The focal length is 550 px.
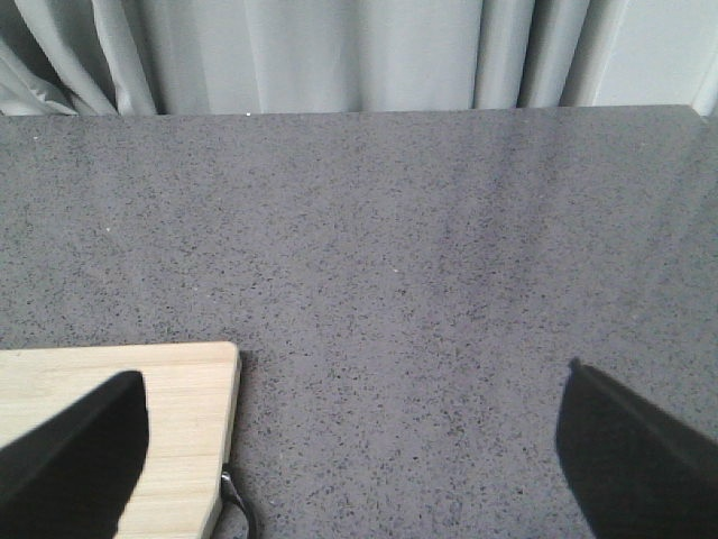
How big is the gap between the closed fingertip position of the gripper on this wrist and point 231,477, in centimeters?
21.4

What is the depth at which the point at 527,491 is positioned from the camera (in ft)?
1.007

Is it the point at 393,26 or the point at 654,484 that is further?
the point at 393,26

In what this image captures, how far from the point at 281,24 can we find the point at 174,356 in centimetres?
34.8

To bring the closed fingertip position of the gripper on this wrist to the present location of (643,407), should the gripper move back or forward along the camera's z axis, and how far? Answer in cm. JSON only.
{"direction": "back", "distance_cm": 2.1}

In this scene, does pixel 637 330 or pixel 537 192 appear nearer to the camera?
pixel 637 330

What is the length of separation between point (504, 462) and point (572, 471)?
0.222m

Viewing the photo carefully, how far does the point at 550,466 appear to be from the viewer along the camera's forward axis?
31.7cm

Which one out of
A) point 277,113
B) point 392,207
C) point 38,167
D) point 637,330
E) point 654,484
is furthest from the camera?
point 277,113

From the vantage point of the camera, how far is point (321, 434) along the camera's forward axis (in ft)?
1.089

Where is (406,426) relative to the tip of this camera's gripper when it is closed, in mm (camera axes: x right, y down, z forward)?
(26, 71, 218)

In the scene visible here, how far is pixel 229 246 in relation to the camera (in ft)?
1.481

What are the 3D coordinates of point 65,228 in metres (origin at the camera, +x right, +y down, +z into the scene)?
(-0.251, -0.024, 0.468)

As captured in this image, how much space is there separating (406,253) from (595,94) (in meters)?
0.321

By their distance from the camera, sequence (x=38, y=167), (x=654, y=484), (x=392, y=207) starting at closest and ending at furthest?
(x=654, y=484) → (x=392, y=207) → (x=38, y=167)

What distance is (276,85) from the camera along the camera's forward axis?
585 millimetres

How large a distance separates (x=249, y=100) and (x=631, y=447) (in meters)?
0.579

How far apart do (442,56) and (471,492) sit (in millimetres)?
428

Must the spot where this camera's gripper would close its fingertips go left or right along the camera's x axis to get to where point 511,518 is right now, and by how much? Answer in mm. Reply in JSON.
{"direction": "right", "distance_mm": 79}

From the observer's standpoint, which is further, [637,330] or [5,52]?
[5,52]

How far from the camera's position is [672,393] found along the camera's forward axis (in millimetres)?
351

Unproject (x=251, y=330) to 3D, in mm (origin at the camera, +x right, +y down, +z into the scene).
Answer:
(-79, 52, 388)

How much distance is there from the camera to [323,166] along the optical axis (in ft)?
1.747

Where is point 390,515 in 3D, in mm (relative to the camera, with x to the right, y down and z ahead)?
(15, 139, 298)

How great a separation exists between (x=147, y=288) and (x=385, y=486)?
0.232 meters

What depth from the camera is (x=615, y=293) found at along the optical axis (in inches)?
16.25

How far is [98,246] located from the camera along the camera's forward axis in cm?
45.2
